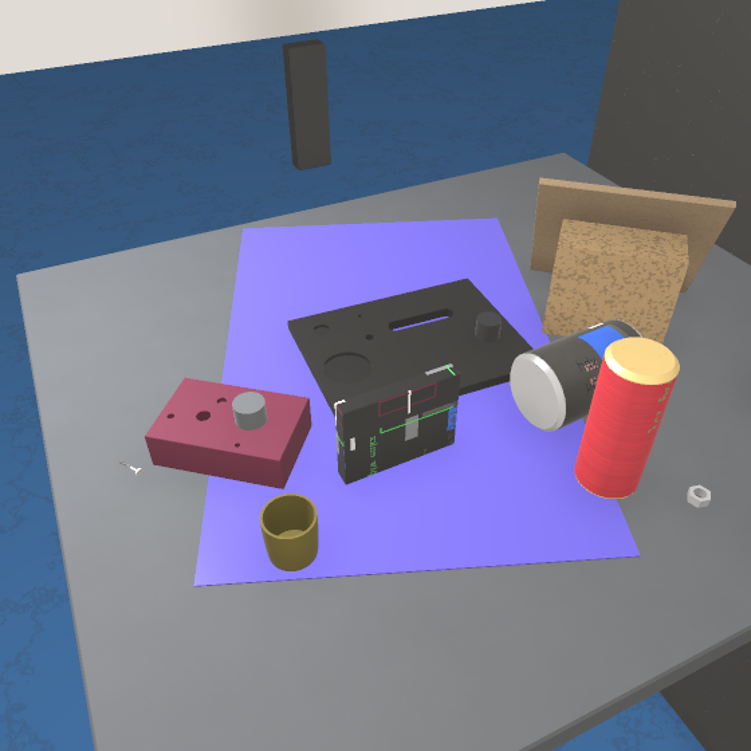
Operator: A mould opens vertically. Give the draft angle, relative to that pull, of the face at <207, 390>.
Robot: Approx. 90°
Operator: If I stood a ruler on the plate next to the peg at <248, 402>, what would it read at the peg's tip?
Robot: Approx. 2 centimeters
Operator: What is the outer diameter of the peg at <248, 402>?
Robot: Approx. 3 centimeters
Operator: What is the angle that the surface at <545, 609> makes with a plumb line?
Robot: Approx. 90°
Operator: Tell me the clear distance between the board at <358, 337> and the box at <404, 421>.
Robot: Approx. 4 centimeters
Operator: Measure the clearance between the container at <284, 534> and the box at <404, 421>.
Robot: Approx. 5 centimeters
